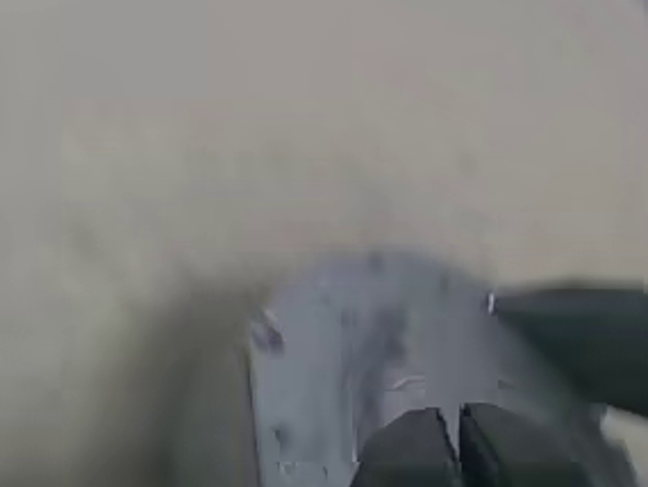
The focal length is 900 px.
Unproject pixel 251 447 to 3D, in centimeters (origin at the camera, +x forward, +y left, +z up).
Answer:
(12.5, 1.0, -2.9)

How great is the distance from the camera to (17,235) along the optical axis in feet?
0.536

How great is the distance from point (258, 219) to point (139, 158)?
0.099ft

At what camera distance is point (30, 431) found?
0.142m

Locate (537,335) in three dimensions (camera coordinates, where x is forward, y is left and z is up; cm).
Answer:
(17.7, -4.3, -1.8)

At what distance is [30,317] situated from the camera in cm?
15.5

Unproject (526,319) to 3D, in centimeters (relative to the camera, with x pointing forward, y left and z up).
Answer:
(17.7, -4.0, -1.5)

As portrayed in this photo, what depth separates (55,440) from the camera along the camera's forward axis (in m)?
0.143

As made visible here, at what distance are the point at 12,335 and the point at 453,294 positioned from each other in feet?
0.261

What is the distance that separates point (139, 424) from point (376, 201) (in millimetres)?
110

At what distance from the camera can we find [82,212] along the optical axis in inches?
6.95

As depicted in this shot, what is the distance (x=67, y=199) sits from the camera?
0.176 meters

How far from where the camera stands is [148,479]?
0.491 ft

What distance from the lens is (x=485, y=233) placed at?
0.274 meters

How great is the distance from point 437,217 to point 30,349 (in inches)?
5.49

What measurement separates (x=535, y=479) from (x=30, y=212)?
0.121 meters

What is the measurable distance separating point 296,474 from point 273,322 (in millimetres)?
26

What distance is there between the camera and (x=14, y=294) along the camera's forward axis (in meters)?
0.156
